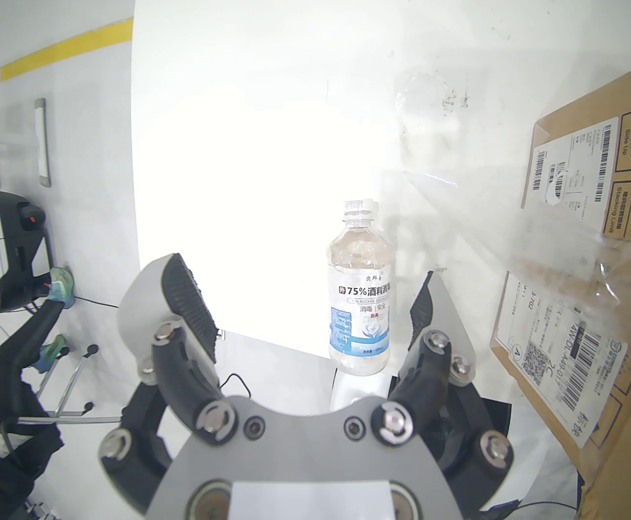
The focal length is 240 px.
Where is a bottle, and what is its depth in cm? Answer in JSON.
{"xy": [360, 255], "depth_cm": 21.9}
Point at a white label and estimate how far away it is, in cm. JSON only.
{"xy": [358, 293], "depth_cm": 22.1}
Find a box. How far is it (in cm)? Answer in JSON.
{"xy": [550, 369], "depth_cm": 15.9}
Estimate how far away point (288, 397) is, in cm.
113.7
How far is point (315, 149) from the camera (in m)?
0.261
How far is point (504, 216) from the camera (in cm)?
22.5
